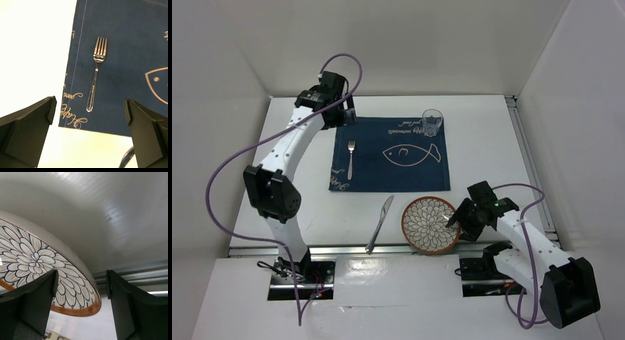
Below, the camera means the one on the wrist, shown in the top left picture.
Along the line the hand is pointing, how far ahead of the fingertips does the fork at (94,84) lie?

Ignoring sideways offset, the fork at (94,84) is ahead of the fingertips along the gripper's axis by 14.5 cm.

